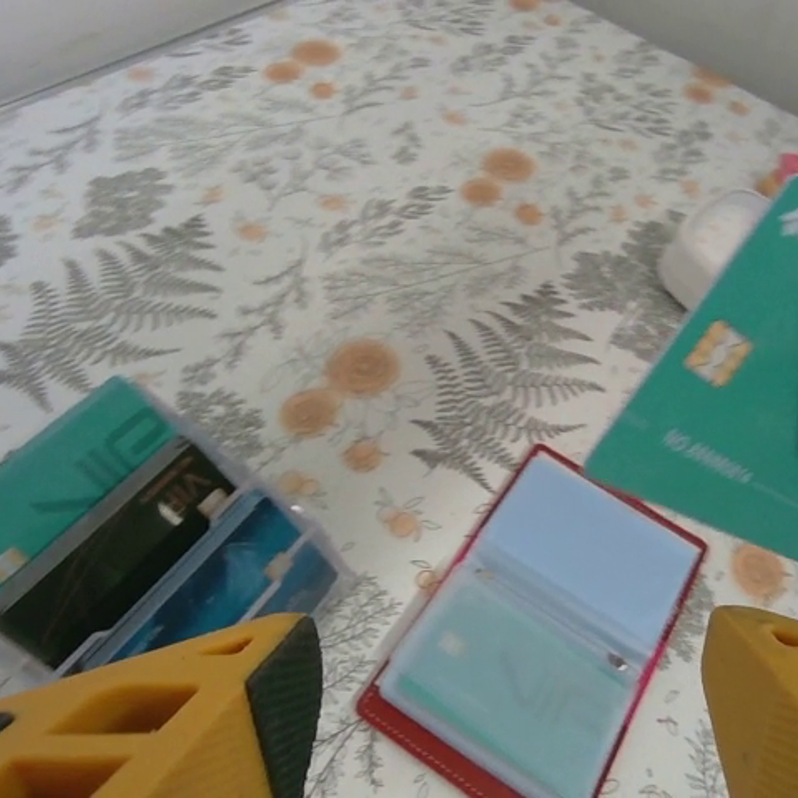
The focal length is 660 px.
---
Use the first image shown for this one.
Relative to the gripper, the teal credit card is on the right.
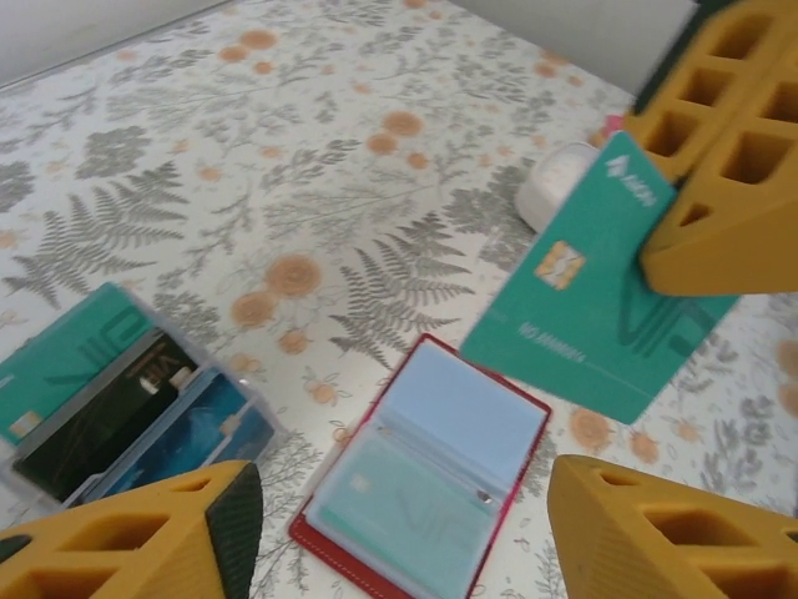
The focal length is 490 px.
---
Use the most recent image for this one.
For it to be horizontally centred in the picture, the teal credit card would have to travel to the left.
